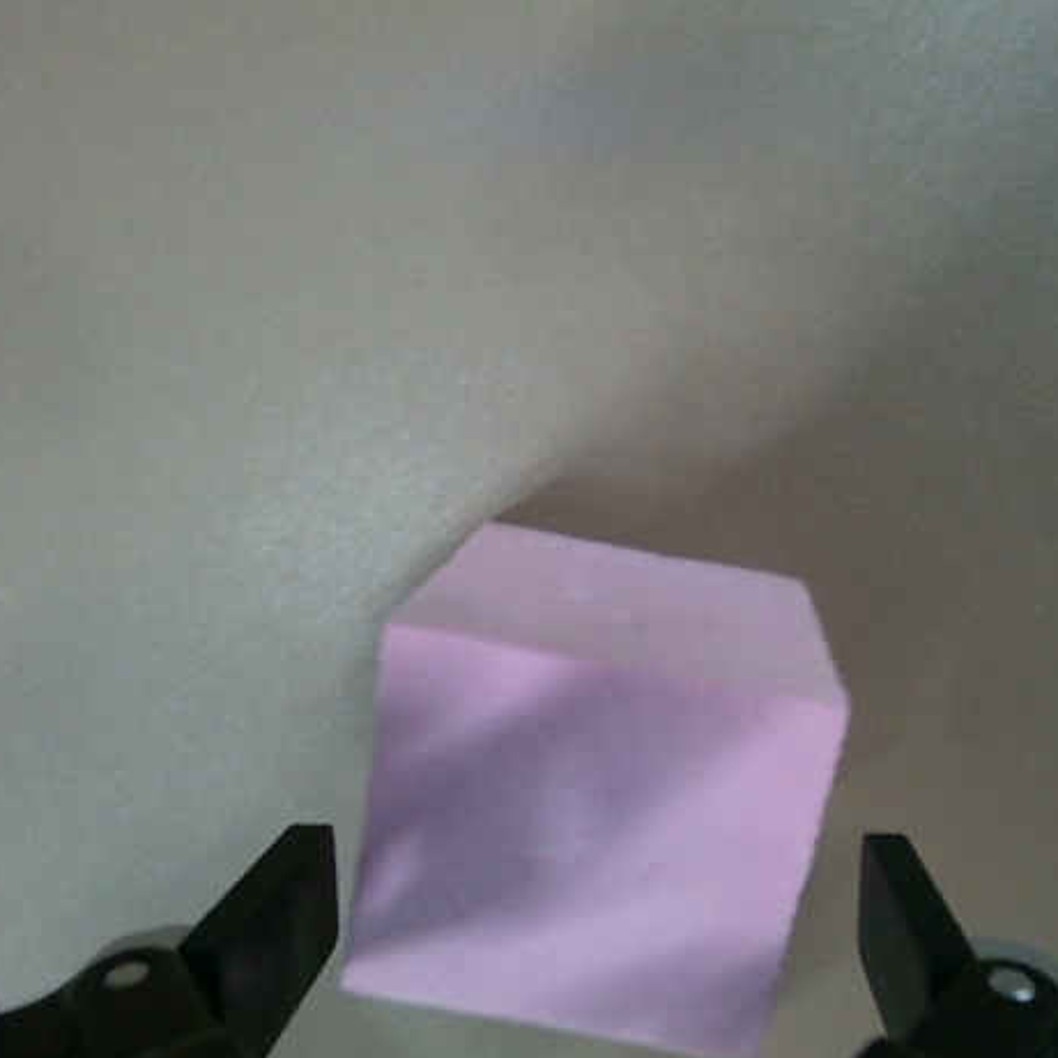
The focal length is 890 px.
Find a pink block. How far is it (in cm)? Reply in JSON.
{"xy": [610, 721], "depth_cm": 12.0}
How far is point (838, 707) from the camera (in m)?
0.12
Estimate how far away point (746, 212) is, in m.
0.16
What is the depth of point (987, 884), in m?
0.19
